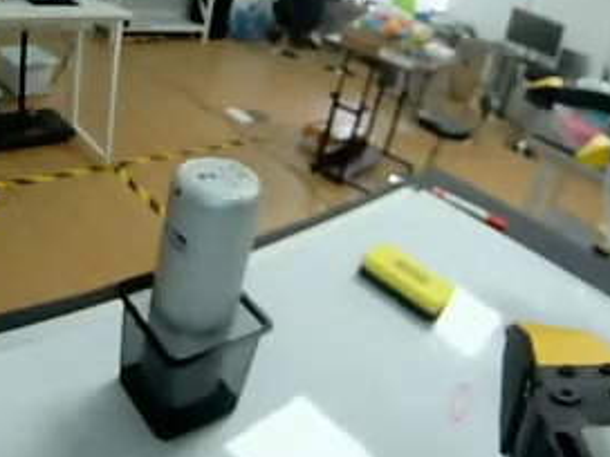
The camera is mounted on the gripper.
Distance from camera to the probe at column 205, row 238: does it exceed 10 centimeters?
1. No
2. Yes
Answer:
2
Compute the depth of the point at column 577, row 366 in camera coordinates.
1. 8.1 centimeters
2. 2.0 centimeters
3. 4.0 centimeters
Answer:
1
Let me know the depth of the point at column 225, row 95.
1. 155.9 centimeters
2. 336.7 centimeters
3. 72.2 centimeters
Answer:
2
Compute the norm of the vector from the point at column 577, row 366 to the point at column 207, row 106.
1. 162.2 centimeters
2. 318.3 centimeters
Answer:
2
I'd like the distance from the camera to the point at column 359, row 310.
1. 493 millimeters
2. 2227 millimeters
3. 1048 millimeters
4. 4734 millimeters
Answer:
1
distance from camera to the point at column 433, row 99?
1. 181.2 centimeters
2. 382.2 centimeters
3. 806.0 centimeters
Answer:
2
